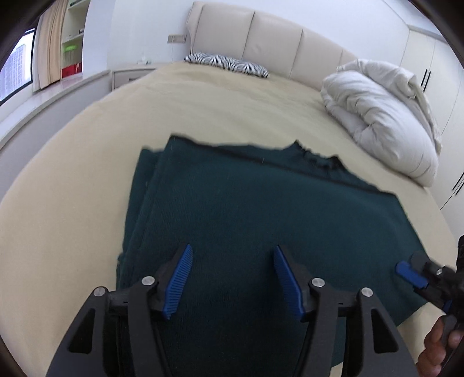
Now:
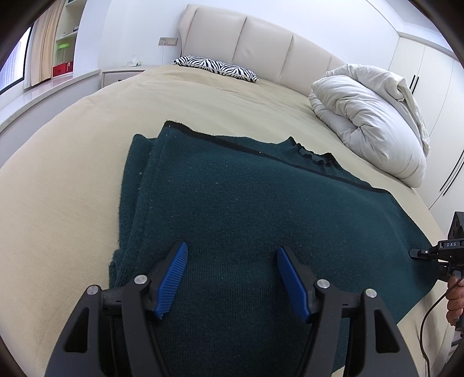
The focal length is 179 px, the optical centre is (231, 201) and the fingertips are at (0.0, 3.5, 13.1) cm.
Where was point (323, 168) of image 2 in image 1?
[328, 173]
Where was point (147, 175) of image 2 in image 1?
[152, 185]
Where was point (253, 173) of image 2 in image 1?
[254, 181]
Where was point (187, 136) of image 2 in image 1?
[191, 148]
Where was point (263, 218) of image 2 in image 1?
[263, 224]
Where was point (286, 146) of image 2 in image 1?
[290, 151]
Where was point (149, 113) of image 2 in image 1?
[157, 120]
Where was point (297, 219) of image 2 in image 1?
[296, 225]
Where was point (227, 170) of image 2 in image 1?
[229, 178]
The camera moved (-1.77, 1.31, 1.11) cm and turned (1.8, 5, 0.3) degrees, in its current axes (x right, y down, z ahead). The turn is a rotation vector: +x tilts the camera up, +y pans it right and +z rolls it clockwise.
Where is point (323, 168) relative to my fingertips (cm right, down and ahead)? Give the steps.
Match in image 1: (328, 173)
Lens distortion: too large to triangulate
Depth by eye ≈ 25.9 cm
Right of the camera ≈ 14.8 cm
Down from the camera ≈ -5.3 cm
From the fingertips = (right, down, depth) - fingertips = (14.8, -5.3, 25.9) - (0.0, 3.5, 13.1) = (14.8, -8.8, 12.8) cm
Is that point where the fingertips would close? no
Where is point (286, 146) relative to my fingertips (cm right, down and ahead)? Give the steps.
Match in image 1: (290, 151)
Lens distortion: small
Without the rotation = (290, 151) rotated by (-1.8, -5, -0.3) degrees = (272, 158)
Parallax in x = 272 - 286 = -14 px
Pixels from centre = 272 - 231 = 41 px
Depth = (focal length * move right - pixels from centre * move ahead) / parallax = (179 * (-1.77) - 41 * 1.11) / (-14) = (-316.83 - 45.51) / (-14) = -362.34 / (-14) = 25.9 cm
Right of the camera ≈ 8.4 cm
Down from the camera ≈ -8.4 cm
From the fingertips = (right, down, depth) - fingertips = (8.4, -8.4, 25.9) - (0.0, 3.5, 13.1) = (8.4, -11.9, 12.8) cm
Is that point where the fingertips would close? no
